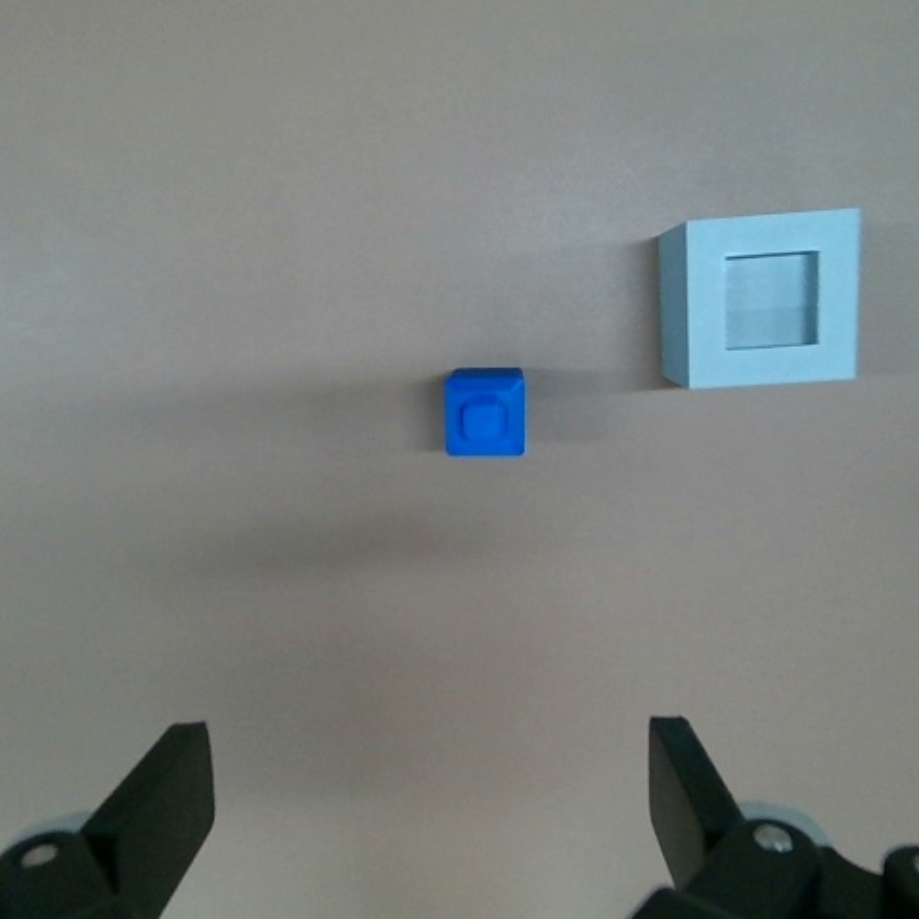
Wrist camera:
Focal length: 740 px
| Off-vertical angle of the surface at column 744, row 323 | 86 deg |
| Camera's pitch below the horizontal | 78 deg |
